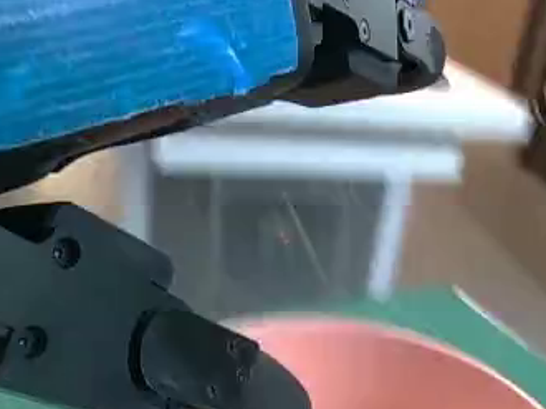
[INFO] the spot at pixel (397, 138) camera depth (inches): 44.7
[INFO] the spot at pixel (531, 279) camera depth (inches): 94.6
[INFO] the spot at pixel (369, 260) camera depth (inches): 53.5
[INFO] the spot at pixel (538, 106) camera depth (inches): 132.6
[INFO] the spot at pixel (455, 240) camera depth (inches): 104.5
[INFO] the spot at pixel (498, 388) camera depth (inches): 11.6
